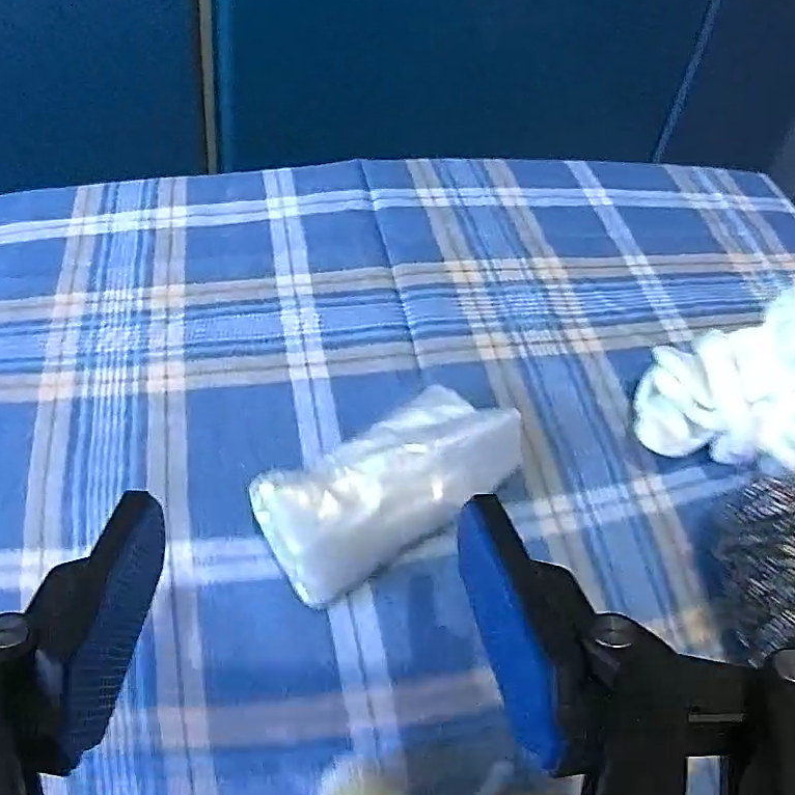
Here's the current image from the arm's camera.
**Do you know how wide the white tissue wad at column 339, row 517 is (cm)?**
about 3.2 cm

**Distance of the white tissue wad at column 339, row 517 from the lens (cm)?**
about 15.2 cm

